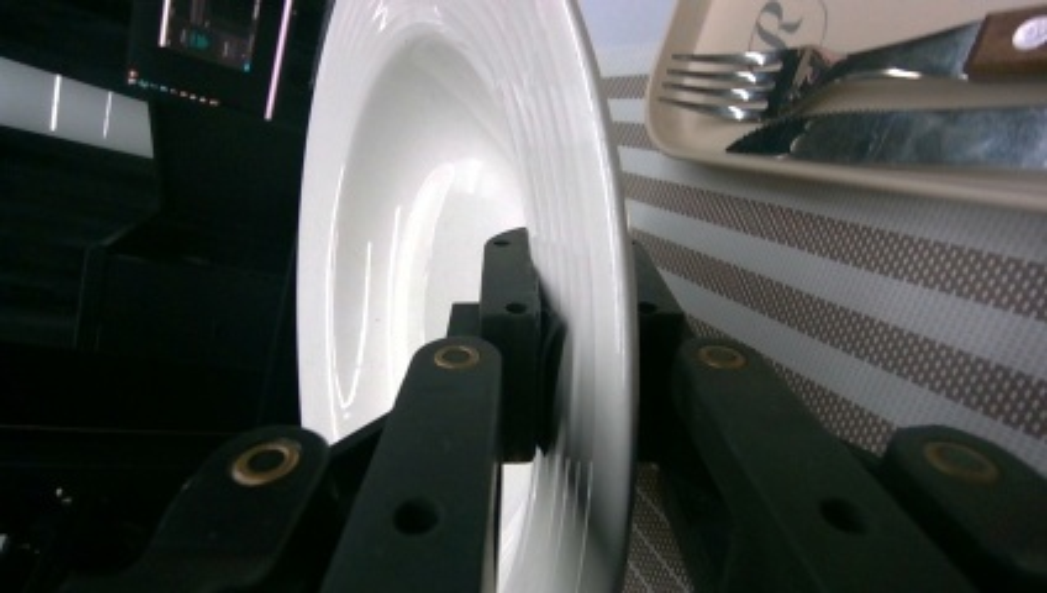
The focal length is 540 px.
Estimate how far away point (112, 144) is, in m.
1.825
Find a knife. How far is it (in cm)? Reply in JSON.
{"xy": [986, 137], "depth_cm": 12.1}
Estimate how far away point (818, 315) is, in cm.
15.4
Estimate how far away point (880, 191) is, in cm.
14.4
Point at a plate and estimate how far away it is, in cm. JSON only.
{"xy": [717, 25], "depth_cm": 20.8}
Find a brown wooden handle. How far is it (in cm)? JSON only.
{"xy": [1008, 53], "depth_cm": 10.8}
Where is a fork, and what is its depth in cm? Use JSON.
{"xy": [751, 85], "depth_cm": 18.7}
